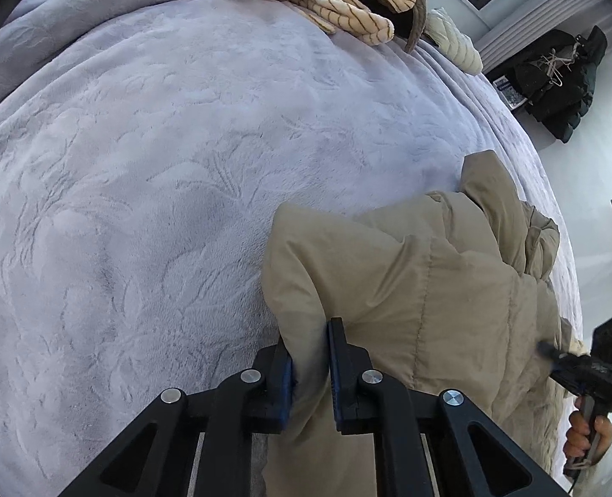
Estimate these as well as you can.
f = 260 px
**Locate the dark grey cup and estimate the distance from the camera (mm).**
I don't see any dark grey cup in this image.

**How far from point column 288, row 76 is the beige puffer jacket located at column 439, row 274? In mm, please. A rough figure will do.**
Looks like 219 mm.

**How far away from the viewer does point column 524, row 319 sit? In mm, please. A rough figure will do.**
149 mm.

**What is the distance between point column 409, row 213 and point column 332, row 156, measured point to point? In mm, please. A rough figure will do.**
Straight line: 74 mm.

